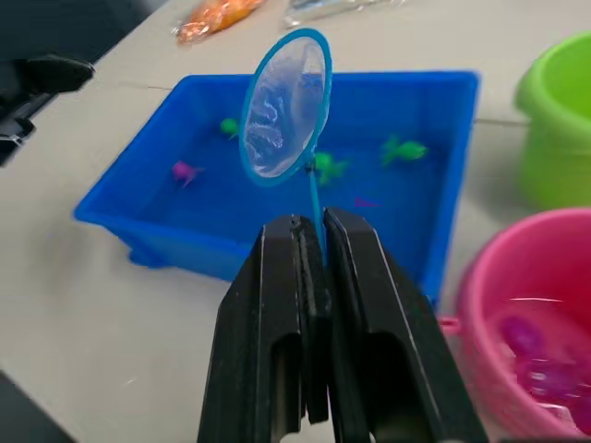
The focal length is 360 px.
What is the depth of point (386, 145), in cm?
32.0
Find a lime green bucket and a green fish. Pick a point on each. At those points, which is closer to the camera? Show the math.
Lime green bucket: pixel (560, 73), depth ≈ 23.8 cm
Green fish: pixel (409, 151), depth ≈ 29.9 cm
Depths: 23.8 < 29.9
Answer: lime green bucket
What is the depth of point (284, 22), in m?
0.558
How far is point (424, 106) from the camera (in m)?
0.284
